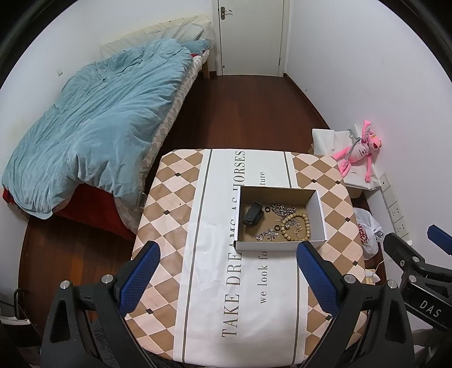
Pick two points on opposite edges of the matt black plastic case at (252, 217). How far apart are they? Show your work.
Real span ≈ 5.7 cm
Edge pixels: (247, 226), (261, 203)
Apparent span = √((261 − 247)² + (226 − 203)²) = 27 px
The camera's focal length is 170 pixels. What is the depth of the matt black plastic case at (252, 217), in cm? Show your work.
Distance = focal length × real span ÷ apparent span = 170 × 5.7 ÷ 27 = 35.9 cm
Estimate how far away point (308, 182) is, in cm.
45.1
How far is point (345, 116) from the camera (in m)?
0.921
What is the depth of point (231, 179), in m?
0.463
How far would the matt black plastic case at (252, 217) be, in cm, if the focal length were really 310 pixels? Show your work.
Distance = focal length × real span ÷ apparent span = 310 × 5.7 ÷ 27 = 65.4 cm
